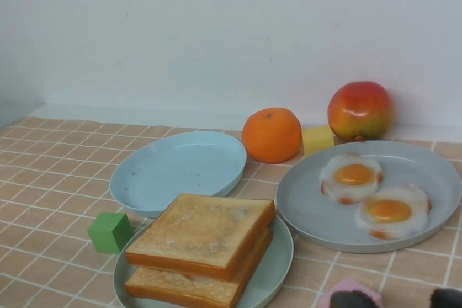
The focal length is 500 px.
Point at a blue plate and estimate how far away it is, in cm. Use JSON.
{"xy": [191, 163], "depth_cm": 69.6}
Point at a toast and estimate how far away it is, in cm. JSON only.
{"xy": [206, 294], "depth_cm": 46.7}
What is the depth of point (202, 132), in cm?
71.9
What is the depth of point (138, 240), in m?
0.506
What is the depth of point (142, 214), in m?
0.612
